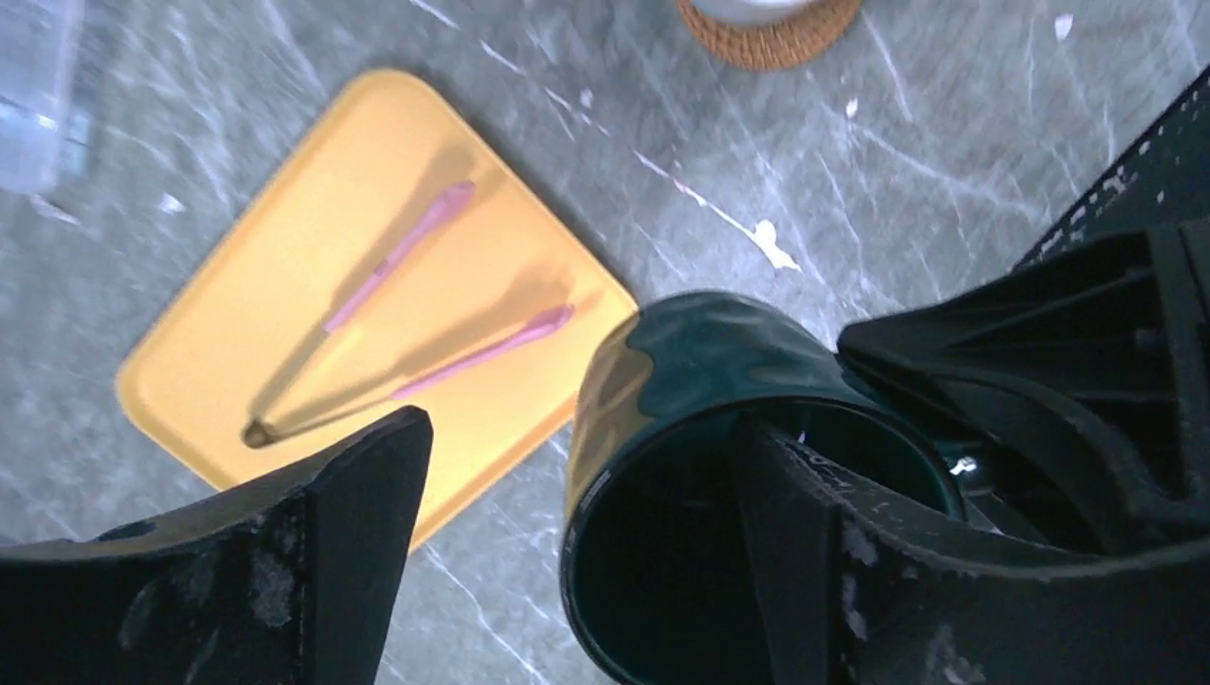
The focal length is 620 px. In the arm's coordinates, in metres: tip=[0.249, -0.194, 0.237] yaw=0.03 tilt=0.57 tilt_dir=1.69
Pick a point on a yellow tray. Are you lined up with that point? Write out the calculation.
Yellow tray: pixel (501, 264)
Where the gripper would land: (616, 255)
Error right in the picture: about -0.067 m
Error up in the picture: about -0.007 m
Picture right, in the arm's axes = (cos(yaw), sin(yaw)) = (cos(0.03), sin(0.03)) = (1.000, 0.030)
Picture up, in the arm's axes = (-sin(yaw), cos(yaw)) = (-0.030, 1.000)
Move = error right * picture right + error up * picture up = -0.067 * (1.000, 0.030) + (-0.007) * (-0.030, 1.000) = (-0.067, -0.009) m
New position = tip + move = (0.249, -0.194) + (-0.067, -0.009) = (0.182, -0.203) m
Length of the move = sqrt((-0.067)^2 + (-0.009)^2) = 0.068 m
Lined up (within 0.02 m)? 0.068 >= 0.02, so no
